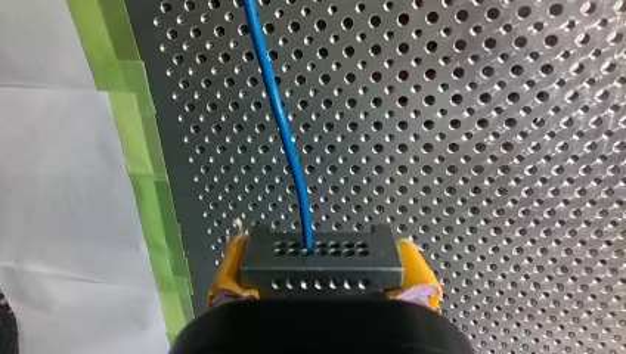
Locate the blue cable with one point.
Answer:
[284, 129]

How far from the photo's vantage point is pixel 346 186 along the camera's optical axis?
1.302 feet

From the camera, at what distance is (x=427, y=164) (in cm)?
37.2

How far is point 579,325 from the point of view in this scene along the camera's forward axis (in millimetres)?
426

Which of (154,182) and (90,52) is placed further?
(154,182)

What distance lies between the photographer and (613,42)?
30.3cm

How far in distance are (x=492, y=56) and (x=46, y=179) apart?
1.449 ft

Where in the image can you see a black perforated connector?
[322, 257]

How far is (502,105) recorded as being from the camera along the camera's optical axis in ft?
1.107

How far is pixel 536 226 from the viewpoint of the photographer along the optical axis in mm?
383

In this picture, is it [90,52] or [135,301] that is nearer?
[90,52]

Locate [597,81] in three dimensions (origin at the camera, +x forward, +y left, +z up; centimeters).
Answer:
(31.7, -20.1, 7.7)

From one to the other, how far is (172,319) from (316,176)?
0.274 m

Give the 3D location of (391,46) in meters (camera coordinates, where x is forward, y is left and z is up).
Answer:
(0.330, -0.057, 0.106)

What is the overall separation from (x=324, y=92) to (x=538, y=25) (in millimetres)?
158

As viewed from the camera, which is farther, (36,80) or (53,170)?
(53,170)

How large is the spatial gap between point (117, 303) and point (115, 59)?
0.306 m

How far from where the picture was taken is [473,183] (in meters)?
0.373

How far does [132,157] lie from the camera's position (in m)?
0.423
